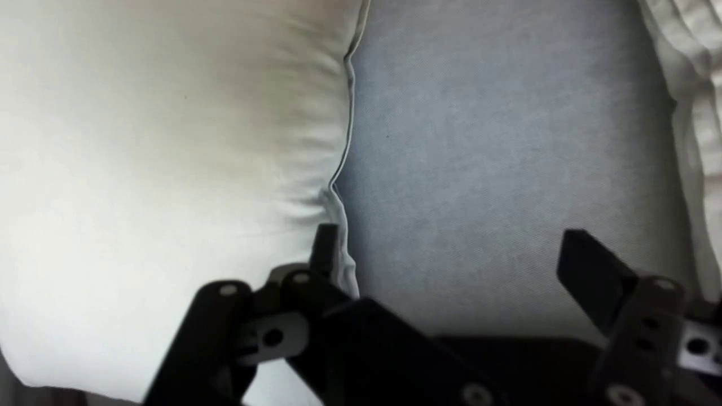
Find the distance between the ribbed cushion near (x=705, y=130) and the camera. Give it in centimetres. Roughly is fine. 21 cm
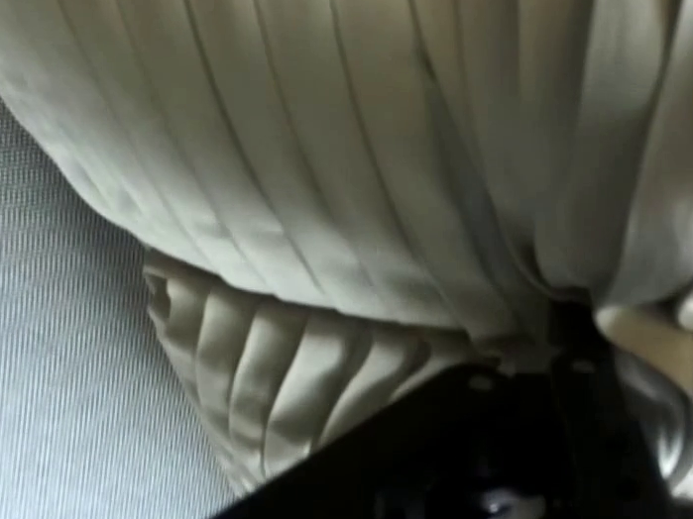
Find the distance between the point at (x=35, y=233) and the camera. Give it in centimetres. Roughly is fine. 26 cm
